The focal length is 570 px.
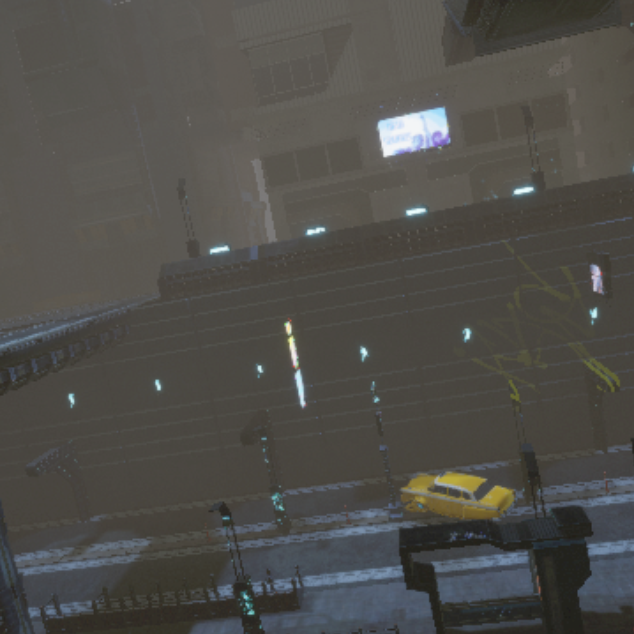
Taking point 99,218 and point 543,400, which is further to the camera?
point 99,218

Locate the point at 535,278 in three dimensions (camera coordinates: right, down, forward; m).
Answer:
(11.51, -2.07, 28.93)

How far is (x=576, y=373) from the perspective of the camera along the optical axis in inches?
1159

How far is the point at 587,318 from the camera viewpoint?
29.1 meters

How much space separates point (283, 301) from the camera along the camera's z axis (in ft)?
103

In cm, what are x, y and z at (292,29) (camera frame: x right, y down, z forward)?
(-182, -2237, 4313)

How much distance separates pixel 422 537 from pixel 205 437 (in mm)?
17936

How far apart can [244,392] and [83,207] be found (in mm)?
25105

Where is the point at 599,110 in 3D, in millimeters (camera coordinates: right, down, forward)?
(23757, -17373, 45535)

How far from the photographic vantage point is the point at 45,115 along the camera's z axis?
45.2 meters

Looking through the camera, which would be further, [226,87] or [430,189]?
[226,87]

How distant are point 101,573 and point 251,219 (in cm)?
4131

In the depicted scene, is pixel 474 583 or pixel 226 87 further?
pixel 226 87

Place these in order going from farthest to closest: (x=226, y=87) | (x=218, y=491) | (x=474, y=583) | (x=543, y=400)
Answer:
(x=226, y=87) > (x=218, y=491) > (x=543, y=400) > (x=474, y=583)

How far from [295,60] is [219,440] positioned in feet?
97.5

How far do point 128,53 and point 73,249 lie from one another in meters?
16.8

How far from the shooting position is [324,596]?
75.1ft

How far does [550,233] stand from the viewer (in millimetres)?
28433

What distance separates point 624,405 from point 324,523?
1699 centimetres

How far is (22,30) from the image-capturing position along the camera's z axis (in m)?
43.3

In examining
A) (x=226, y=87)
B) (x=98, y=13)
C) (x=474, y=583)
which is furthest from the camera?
(x=226, y=87)

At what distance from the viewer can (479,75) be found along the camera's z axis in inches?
1633

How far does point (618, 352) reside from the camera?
2910 centimetres
